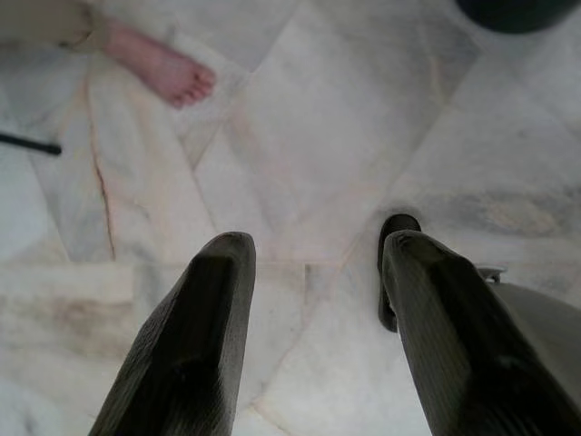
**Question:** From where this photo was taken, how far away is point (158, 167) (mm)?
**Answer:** Point (158, 167) sits about 718 mm away.

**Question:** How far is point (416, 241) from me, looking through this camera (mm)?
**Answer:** Its depth is about 89 mm.

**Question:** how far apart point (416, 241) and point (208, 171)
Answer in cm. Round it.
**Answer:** It's about 64 cm.

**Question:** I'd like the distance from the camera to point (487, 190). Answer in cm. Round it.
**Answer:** It's about 60 cm away.

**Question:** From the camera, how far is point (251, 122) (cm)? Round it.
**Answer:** Around 67 cm.

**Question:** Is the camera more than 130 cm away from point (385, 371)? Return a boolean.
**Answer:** False

